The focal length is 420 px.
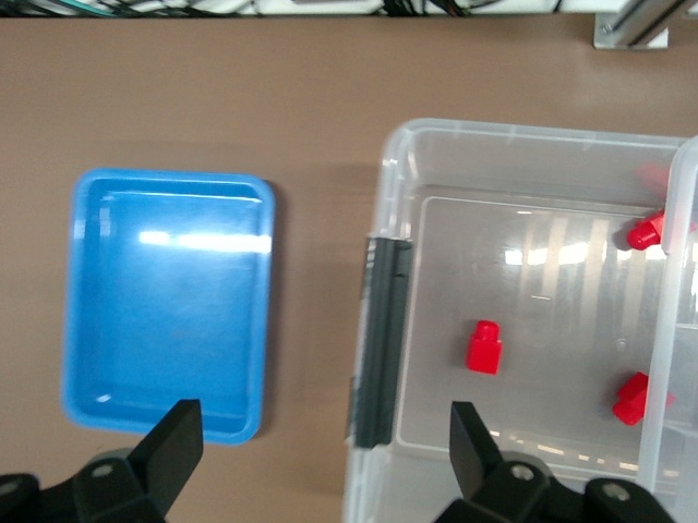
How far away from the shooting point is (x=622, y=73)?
48.5 cm

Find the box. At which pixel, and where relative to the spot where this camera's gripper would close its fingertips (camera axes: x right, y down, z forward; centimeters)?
[524, 142], offset (15.2, -16.4, 18.2)

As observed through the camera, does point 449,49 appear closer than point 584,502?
No

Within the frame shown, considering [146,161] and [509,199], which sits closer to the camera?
[509,199]

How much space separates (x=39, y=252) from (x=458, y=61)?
599 millimetres

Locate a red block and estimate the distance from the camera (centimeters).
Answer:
[483, 348], 46.8 centimeters

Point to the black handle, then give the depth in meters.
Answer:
(382, 338), 0.351 meters

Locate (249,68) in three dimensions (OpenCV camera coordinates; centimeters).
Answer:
(-13.1, -25.1, 53.2)

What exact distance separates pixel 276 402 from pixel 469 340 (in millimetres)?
252

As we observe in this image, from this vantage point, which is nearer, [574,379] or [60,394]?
[574,379]

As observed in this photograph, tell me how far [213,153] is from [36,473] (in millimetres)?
499

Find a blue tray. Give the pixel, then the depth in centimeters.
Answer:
(164, 316), 54.8 centimeters

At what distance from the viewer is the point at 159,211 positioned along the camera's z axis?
1.790ft

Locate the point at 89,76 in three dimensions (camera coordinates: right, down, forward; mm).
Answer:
(-347, -251, 554)

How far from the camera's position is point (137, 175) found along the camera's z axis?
0.519 metres

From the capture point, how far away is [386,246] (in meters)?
0.346

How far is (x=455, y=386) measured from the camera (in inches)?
20.06

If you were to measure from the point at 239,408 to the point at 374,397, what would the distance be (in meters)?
0.258

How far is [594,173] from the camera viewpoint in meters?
0.401

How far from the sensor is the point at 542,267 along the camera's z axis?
49.6 cm

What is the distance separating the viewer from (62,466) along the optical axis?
570 mm
